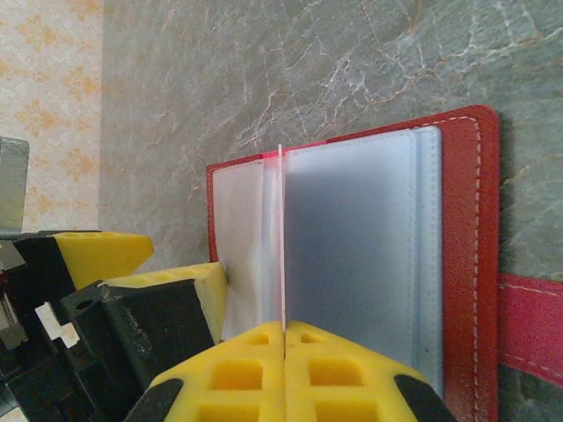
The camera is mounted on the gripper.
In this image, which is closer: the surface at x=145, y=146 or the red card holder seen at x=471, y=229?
the red card holder seen at x=471, y=229

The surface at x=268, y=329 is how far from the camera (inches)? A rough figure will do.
3 in

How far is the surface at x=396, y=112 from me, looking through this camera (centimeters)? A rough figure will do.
11 cm

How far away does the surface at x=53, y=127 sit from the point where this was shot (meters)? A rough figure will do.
0.58 m

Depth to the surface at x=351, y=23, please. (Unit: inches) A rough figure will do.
5 in

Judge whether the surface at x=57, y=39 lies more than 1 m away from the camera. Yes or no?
no

